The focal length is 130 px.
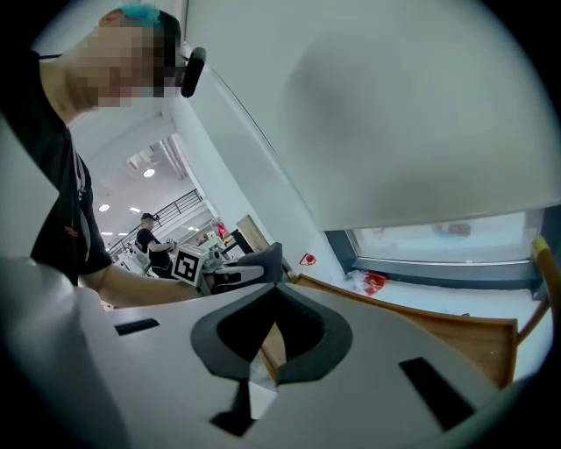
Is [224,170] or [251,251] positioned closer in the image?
[224,170]

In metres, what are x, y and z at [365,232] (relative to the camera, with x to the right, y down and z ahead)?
(0.582, 0.093, 0.787)

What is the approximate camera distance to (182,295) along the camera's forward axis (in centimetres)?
23.1

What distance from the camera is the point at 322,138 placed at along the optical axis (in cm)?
36.1

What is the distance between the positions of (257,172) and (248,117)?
0.995ft

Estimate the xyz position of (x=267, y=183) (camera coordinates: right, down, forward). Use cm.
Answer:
(-4.8, -15.7, 57.7)

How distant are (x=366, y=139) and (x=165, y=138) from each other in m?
2.51

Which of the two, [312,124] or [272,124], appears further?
[272,124]

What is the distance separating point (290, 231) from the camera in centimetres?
59.8

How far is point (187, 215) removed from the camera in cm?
598.2

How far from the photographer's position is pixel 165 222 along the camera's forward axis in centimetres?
545.9

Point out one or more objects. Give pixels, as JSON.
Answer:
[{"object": "shelf", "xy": [438, 324]}]

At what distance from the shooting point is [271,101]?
0.40 metres

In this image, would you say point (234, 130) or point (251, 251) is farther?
point (251, 251)

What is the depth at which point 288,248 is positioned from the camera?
0.59 metres

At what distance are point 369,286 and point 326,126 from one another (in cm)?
71.4

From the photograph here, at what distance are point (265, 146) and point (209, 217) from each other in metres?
6.67

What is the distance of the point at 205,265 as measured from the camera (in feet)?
0.79
